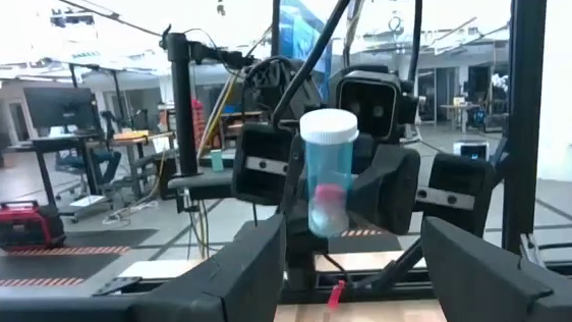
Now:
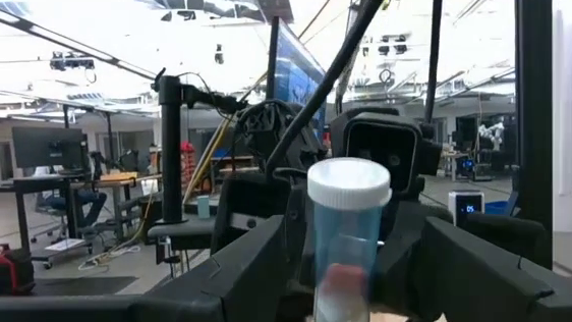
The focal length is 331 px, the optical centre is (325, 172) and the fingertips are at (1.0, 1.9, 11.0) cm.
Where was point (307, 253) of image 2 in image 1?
[302, 178]
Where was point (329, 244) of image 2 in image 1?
[317, 171]
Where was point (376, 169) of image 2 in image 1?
[348, 116]
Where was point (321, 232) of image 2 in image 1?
[310, 162]
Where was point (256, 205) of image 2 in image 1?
[266, 150]
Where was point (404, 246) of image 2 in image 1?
[377, 175]
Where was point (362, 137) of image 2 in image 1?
[352, 92]
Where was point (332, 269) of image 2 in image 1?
[319, 189]
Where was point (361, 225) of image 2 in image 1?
[339, 157]
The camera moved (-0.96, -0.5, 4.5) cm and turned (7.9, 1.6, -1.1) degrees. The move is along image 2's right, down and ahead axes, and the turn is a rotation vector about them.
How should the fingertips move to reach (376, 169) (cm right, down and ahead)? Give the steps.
Same point in image 1: (348, 116)
Lens distortion: small
With the camera's turn undone = (348, 116) rotated by (-7.9, -1.6, 1.1) degrees = (339, 163)
Parallax in x = 339 - 376 = -37 px
Pixels from centre = 339 - 325 = 14 px
Depth = (focal length * move right - pixels from centre * move ahead) / parallax = (331 * (-0.96) - 14 * 4.5) / (-37) = (-317.76 - 63) / (-37) = -380.76 / (-37) = 10.3 cm
Right of the camera = (x - centre x) * depth / focal length = (376 - 325) * 10.3 / 331 = 1.6 cm
Down from the camera = (y - centre y) * depth / focal length = (169 - 172) * 10.3 / 331 = -0.1 cm
From the fingertips = (right, down, depth) - fingertips = (1.6, -0.1, 10.3) - (1.0, 1.9, 11.0) = (0.6, -2.0, -0.7) cm
Between the fingers? no
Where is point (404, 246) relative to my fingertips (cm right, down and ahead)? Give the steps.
Same point in image 1: (377, 175)
Lens distortion: small
With the camera's turn undone = (377, 175) rotated by (-7.9, -1.6, 1.1) degrees = (368, 222)
Parallax in x = 368 - 404 = -36 px
Pixels from centre = 368 - 325 = 43 px
Depth = (focal length * move right - pixels from centre * move ahead) / parallax = (331 * (-0.96) - 43 * 4.5) / (-36) = (-317.76 - 193.5) / (-36) = -511.26 / (-36) = 14.2 cm
Right of the camera = (x - centre x) * depth / focal length = (404 - 325) * 14.2 / 331 = 3.4 cm
Down from the camera = (y - centre y) * depth / focal length = (246 - 172) * 14.2 / 331 = 3.2 cm
From the fingertips = (right, down, depth) - fingertips = (3.4, 3.2, 14.2) - (1.0, 1.9, 11.0) = (2.4, 1.3, 3.2) cm
Between the fingers? no
